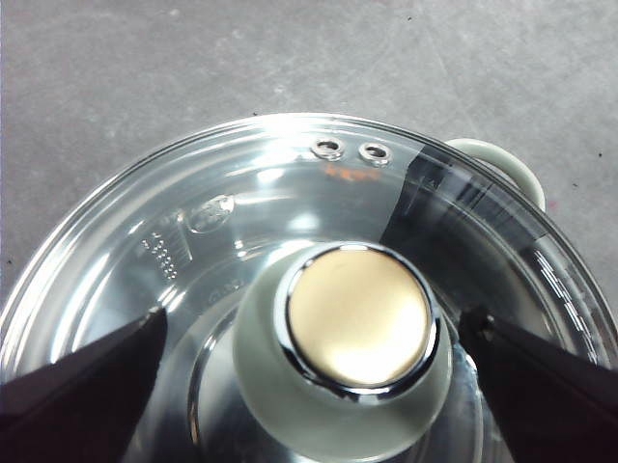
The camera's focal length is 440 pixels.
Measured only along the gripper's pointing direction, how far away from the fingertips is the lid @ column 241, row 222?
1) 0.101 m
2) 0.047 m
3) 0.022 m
1
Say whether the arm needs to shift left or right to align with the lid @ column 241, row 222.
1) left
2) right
1
